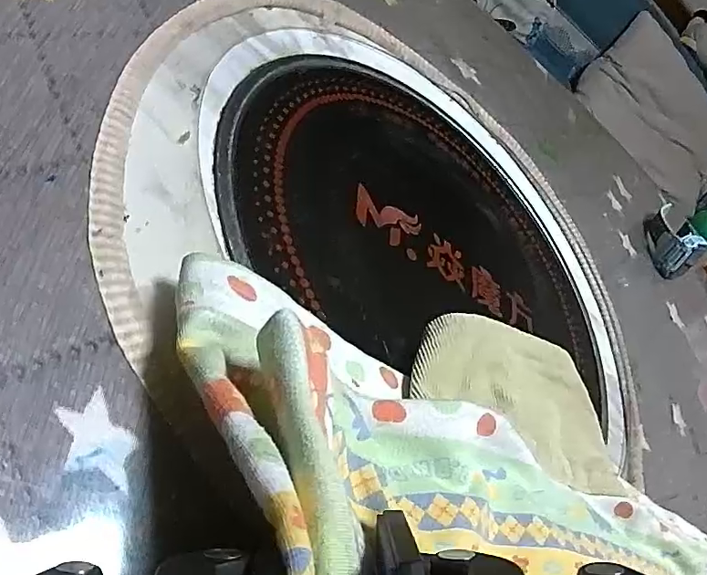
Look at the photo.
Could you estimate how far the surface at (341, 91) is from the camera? 12.3 inches.
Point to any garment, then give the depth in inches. (320, 450), 5.5 inches
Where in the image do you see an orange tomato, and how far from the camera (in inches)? I can't find the orange tomato in this picture.
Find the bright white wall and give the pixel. The camera can't see the bright white wall from here.
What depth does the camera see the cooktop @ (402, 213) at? 11.6 inches.
